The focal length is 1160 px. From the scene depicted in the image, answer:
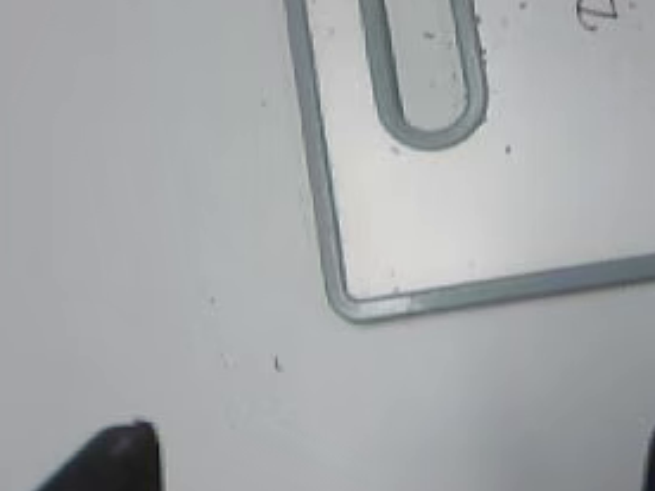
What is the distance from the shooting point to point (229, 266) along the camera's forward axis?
42.3cm

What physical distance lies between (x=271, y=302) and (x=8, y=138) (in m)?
0.119

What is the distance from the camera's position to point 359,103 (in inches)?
16.47

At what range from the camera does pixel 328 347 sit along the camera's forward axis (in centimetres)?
41.4

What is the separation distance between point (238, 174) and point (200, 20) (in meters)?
0.061

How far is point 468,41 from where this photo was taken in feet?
1.359

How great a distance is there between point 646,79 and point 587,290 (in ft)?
0.252

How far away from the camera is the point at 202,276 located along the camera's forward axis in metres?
0.425

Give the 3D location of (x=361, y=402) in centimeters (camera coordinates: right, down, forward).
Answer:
(1.2, 5.5, 41.0)

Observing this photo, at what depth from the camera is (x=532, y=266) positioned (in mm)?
401

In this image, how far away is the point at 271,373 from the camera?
41.6 centimetres

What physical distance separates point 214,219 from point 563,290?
0.420 feet

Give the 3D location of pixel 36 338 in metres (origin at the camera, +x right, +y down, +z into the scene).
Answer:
(-0.106, 0.033, 0.432)

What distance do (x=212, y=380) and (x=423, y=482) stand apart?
83mm

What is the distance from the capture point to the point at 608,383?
39.7cm

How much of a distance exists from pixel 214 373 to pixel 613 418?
0.140 m

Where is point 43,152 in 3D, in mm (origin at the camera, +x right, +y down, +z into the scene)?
(-106, -35, 440)

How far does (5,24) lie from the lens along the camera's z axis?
449 mm
